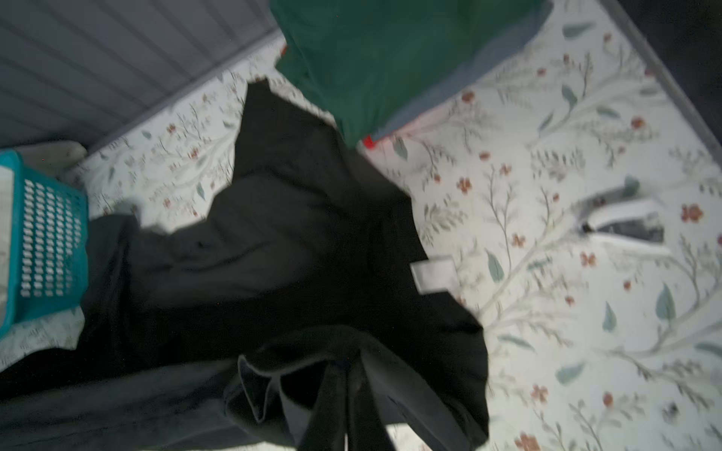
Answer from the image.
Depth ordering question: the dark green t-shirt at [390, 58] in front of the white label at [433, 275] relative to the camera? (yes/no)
yes
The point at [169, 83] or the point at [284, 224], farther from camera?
the point at [169, 83]
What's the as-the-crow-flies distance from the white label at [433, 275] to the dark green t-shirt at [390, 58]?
approx. 221 mm
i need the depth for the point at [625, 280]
approx. 241 mm
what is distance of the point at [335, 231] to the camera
approx. 330 mm
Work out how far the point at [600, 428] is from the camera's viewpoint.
approx. 231 mm
